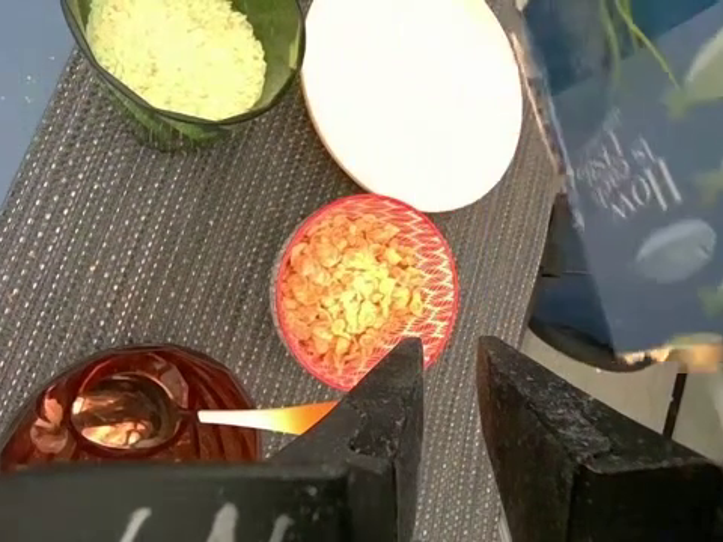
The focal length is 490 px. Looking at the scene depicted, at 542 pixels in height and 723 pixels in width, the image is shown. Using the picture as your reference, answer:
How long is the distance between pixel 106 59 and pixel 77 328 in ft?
0.46

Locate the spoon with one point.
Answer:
(261, 419)

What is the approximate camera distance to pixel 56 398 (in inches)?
9.56

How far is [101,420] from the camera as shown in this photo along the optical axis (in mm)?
249

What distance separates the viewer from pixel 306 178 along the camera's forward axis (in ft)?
1.08

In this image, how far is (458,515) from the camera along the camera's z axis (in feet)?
1.12

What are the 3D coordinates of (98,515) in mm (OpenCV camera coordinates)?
(-19, 18, 37)

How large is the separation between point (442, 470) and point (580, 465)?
319mm

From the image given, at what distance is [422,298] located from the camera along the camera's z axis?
11.88 inches

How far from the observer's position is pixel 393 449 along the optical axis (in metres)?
0.06

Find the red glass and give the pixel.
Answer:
(125, 414)

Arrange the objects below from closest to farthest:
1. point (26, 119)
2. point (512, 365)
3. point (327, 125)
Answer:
point (512, 365) < point (26, 119) < point (327, 125)

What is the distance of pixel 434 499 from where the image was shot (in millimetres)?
341

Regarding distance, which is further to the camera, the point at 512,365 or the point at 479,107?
the point at 479,107

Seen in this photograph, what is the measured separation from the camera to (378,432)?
0.06m

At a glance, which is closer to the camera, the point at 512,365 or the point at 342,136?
the point at 512,365

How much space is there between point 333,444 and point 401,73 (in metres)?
0.34

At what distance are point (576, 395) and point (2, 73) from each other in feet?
1.00

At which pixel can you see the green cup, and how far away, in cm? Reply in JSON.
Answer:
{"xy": [193, 60], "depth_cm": 22.9}

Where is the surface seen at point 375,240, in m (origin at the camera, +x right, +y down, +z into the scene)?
(0.009, -0.018, 0.294)

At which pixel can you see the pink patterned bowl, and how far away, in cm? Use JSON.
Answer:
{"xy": [363, 286], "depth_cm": 28.9}
